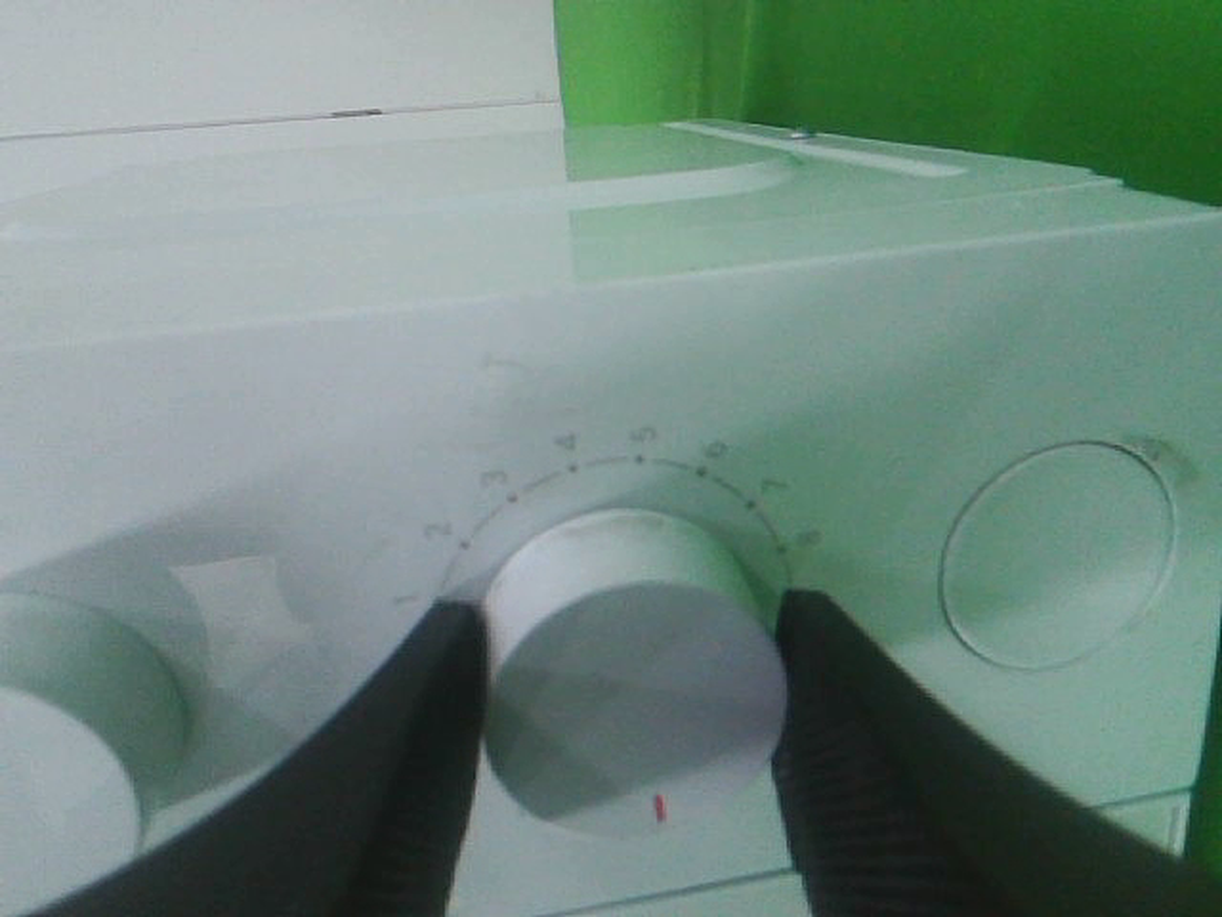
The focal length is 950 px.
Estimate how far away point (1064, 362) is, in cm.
12.3
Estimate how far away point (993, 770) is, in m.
0.08
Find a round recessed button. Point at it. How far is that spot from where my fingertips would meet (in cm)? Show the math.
Where the fingertips would meet: at (612, 672), depth ≈ 12.0 cm
Round recessed button: at (1058, 556), depth ≈ 13.2 cm
Ahead = object depth - fingertip depth = 13.2 - 12.0 = 1.2 cm
Right of the fingertips ≈ 6.1 cm
Down from the fingertips ≈ -1.3 cm
Total distance = sqrt(ahead^2 + right^2 + down^2) = sqrt(1.2^2 + 6.1^2 + (-1.3)^2) = 6.4 cm
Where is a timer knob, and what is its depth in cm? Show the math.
Pixel: (621, 711)
Edge pixels: (627, 508), (640, 829)
Size in pixels = sqrt((640 - 627)^2 + (829 - 508)^2) = 321 px
Physical size ≈ 3.8 cm
Distance from the camera = focal length * physical size / size in pixels = 950 * 3.8 / 321 = 11.2 cm
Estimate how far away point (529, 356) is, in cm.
10.8
